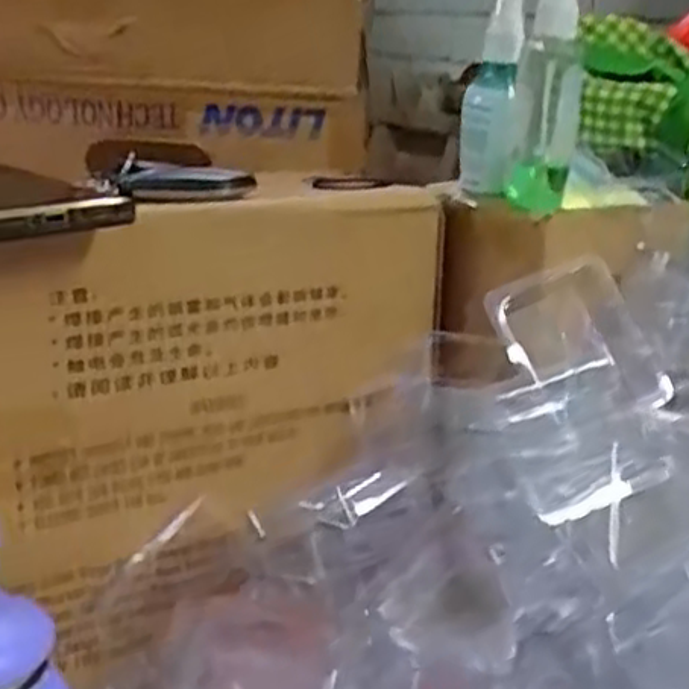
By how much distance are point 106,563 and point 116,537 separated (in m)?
0.014

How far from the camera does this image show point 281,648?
48.7 centimetres

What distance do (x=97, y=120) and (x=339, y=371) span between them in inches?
12.31

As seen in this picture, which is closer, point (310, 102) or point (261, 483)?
point (261, 483)

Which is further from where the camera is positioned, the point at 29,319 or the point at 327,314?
the point at 327,314

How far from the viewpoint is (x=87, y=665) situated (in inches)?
21.31

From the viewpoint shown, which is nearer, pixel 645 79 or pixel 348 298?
pixel 348 298

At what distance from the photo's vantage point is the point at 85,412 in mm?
502

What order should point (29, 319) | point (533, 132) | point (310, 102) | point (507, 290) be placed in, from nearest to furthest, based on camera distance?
1. point (29, 319)
2. point (507, 290)
3. point (533, 132)
4. point (310, 102)

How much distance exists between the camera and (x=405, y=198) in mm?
575

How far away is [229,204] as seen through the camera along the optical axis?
52.7cm

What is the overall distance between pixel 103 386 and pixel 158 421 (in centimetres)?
3.5

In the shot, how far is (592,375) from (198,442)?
0.210 meters

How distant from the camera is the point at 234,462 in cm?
55.9

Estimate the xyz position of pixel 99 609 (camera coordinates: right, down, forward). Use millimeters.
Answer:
(-128, 139, 534)

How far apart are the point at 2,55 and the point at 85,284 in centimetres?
43.7

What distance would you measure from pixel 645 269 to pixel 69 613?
1.191 ft

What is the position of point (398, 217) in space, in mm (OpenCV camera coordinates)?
(31, -71, 570)

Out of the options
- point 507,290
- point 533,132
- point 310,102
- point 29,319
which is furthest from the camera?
point 310,102

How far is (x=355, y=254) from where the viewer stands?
560 mm

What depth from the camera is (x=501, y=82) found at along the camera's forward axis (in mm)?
594

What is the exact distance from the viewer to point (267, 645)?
49.1 centimetres

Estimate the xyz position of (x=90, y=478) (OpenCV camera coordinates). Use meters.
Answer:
(-0.127, 0.068, 0.515)
